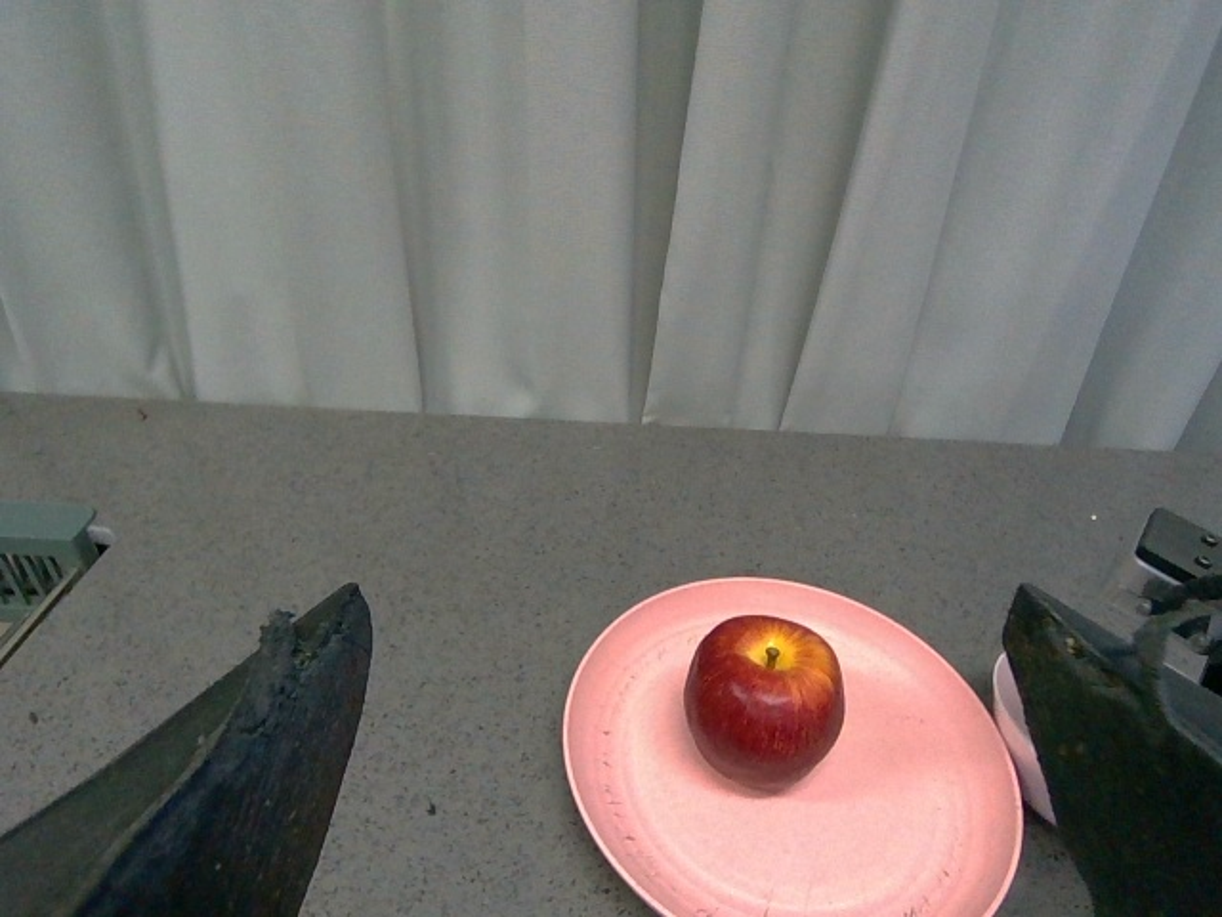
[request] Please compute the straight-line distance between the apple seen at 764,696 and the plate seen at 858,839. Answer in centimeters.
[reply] 9cm
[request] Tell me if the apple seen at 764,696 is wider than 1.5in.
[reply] yes
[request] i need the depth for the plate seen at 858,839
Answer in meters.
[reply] 0.37m
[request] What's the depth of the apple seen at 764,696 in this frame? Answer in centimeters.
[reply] 35cm
